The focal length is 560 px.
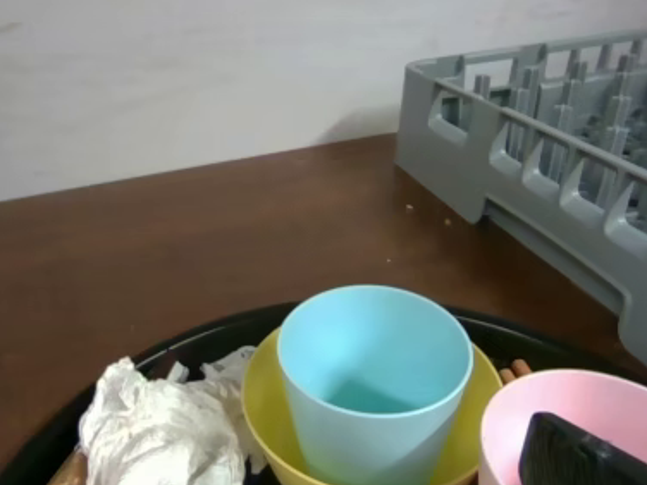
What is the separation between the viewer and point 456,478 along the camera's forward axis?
0.225m

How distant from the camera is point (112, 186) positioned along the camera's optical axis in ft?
1.899

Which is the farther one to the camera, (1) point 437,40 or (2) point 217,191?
(1) point 437,40

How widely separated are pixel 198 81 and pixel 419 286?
12.74 inches

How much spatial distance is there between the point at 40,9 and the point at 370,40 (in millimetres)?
340

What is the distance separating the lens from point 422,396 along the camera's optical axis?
0.261 m

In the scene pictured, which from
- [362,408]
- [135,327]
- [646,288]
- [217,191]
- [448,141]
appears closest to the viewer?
[362,408]

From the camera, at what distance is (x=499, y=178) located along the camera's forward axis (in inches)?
17.67

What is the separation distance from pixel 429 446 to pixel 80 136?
0.482m

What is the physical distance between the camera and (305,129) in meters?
0.646

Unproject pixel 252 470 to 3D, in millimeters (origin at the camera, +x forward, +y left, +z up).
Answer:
(267, 35, -111)

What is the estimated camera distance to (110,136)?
56.5 cm

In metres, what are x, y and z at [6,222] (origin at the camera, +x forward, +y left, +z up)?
(0.515, 0.312, 0.020)

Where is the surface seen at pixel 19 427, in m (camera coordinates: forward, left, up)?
(0.301, 0.175, -0.107)

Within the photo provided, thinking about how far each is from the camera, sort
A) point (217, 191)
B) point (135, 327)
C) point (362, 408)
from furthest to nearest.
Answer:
point (217, 191) > point (135, 327) > point (362, 408)

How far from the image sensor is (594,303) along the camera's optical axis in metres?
0.395

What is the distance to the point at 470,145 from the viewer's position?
48.0 centimetres

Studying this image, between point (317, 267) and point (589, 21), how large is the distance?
51.8cm

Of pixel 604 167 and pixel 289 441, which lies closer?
pixel 289 441

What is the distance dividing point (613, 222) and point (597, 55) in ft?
1.203

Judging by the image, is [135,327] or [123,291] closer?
[135,327]

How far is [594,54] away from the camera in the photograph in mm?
653
